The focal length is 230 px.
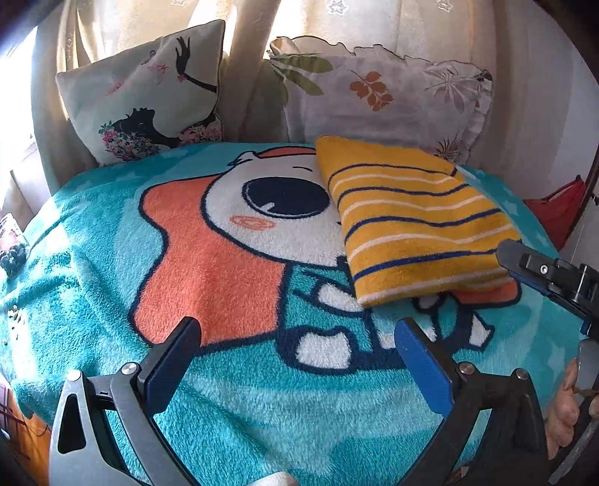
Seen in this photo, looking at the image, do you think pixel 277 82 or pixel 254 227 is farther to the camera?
pixel 277 82

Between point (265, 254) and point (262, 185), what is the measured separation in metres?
0.12

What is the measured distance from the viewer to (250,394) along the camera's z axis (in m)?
0.13

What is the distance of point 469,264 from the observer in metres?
0.16

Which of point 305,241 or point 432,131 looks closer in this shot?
point 305,241

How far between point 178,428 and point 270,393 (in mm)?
69

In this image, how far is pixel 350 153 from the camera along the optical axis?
0.26 m

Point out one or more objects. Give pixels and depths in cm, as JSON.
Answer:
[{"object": "teal fleece blanket", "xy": [240, 423], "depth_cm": 11.1}, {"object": "folded yellow garment", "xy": [419, 221], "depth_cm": 18.8}, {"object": "floral pillow", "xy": [389, 101], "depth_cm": 33.5}, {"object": "square cushion", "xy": [146, 97], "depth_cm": 25.7}]

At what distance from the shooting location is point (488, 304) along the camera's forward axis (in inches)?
7.10

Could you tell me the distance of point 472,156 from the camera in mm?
424

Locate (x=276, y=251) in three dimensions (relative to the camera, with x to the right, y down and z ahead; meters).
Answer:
(-0.021, 0.000, 0.220)

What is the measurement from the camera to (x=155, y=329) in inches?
5.94

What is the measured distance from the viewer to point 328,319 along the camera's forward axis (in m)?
0.17

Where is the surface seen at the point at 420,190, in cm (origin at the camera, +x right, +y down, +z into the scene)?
(13.2, -6.5, 21.7)

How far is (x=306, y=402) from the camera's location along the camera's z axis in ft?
0.41

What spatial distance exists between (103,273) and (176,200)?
138mm

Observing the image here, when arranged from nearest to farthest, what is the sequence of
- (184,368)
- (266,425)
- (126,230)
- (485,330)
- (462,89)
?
1. (184,368)
2. (266,425)
3. (485,330)
4. (126,230)
5. (462,89)

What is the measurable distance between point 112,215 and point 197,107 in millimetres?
230
